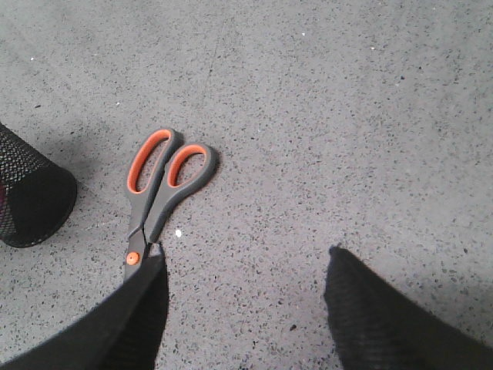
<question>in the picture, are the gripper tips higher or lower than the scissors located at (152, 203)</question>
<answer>Lower.</answer>
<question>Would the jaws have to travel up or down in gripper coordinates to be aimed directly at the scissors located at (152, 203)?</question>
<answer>Down.</answer>
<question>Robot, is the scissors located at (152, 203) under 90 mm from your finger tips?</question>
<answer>No.</answer>
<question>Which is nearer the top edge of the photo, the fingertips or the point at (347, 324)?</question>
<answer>The fingertips.</answer>
